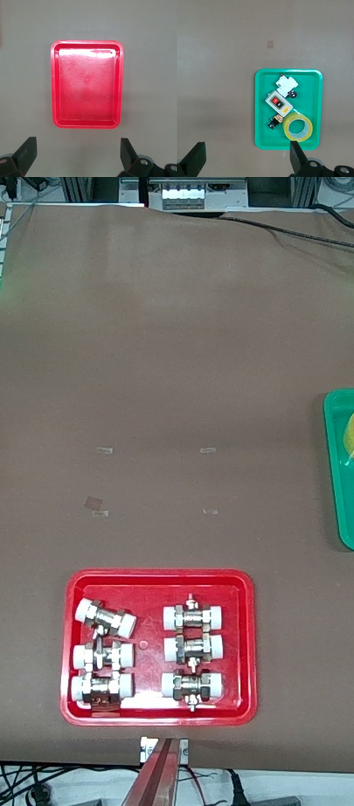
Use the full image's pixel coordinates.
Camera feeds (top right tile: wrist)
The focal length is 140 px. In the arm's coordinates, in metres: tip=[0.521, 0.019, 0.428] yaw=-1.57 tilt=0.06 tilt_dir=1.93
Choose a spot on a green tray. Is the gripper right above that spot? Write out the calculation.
Green tray: pixel (264, 111)
Going straight down, the gripper lands at: (260, 94)
Offset right in the picture ~ 0.012 m
Offset up in the picture ~ -0.074 m
Picture right, in the arm's axes = (cos(yaw), sin(yaw)) = (cos(-1.57), sin(-1.57)) = (0.001, -1.000)
Picture up, in the arm's axes = (-sin(yaw), cos(yaw)) = (1.000, 0.001)
Move = offset right * picture right + offset up * picture up = 0.012 * (0.001, -1.000) + (-0.074) * (1.000, 0.001) = (-0.074, -0.012) m
New position = tip + move = (0.521, 0.019) + (-0.074, -0.012) = (0.447, 0.007) m
Length of the move = sqrt((-0.074)**2 + (-0.012)**2) = 0.075 m
Lined up (within 0.02 m)? 0.075 >= 0.02, so no
